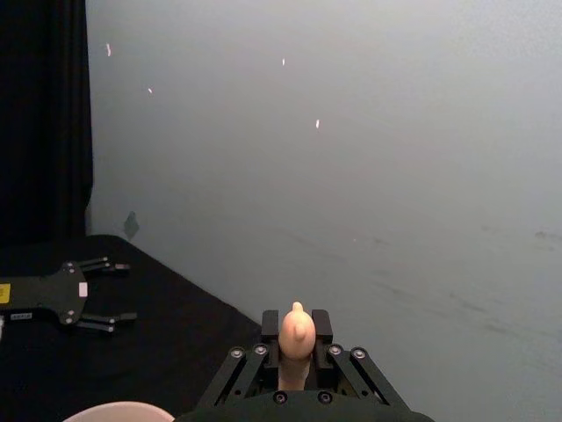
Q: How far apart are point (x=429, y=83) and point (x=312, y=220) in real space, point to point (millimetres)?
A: Just about 244 millimetres.
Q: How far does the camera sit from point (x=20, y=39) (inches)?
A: The camera is 32.2 inches from point (x=20, y=39).
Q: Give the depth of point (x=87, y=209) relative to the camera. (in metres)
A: I'd estimate 0.991 metres.
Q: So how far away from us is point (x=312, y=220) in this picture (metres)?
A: Looks like 0.533 metres.
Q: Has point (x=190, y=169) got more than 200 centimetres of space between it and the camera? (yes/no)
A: no
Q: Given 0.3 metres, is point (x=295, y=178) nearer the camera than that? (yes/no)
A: no
